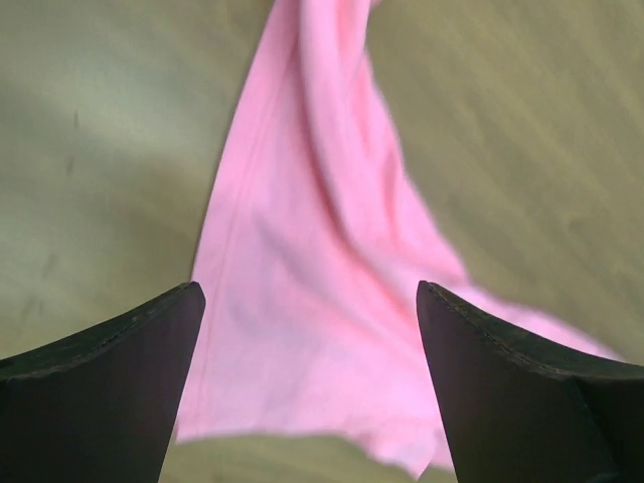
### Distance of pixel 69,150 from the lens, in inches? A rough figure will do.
About 9 in.

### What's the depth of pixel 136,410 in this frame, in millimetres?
About 98 mm.

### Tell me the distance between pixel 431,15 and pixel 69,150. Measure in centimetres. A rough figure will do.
About 26 cm.

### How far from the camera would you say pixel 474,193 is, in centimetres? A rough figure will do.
About 34 cm.

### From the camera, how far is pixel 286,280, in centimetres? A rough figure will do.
About 29 cm.

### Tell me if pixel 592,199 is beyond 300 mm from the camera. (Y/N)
Y.

